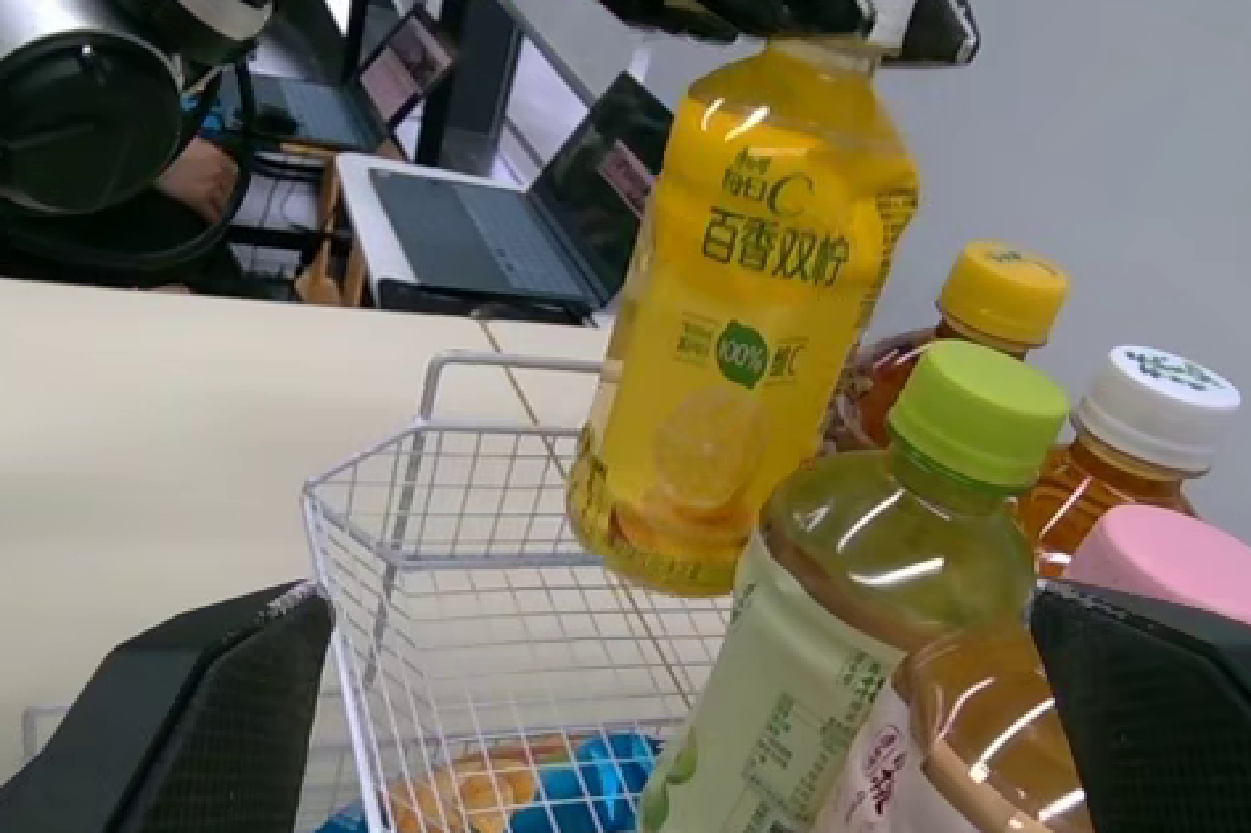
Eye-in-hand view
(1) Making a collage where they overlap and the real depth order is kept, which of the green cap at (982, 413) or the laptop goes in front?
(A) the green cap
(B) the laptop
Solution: A
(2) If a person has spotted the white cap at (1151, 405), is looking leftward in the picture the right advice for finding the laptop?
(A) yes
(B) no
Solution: A
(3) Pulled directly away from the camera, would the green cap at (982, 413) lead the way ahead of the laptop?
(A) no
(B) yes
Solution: A
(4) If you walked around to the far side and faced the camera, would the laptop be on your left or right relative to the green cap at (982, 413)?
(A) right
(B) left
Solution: A
